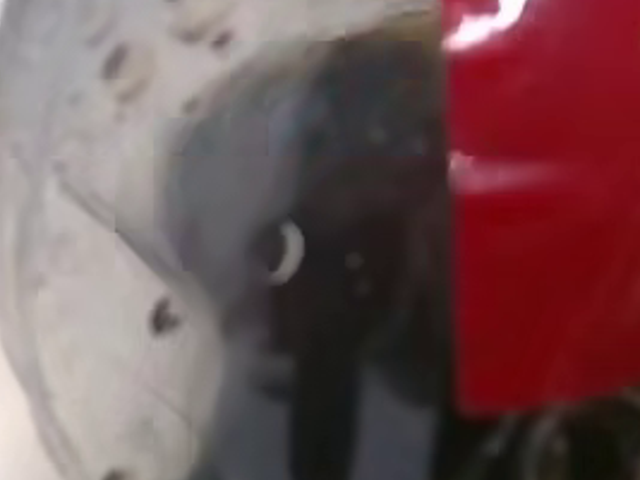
### Depth to the point at (190, 61), please. (in inches)
~5 inches.

### In terms of distance from the camera, by what margin does the point at (202, 34) exceed the point at (540, 373)? (in inches)
~1 inch.

### Which has the lower depth value, the point at (157, 118) or the point at (320, 373)?
The point at (320, 373).

### Along the viewing direction, how far away is the point at (487, 265)? (in inches)
~4 inches.

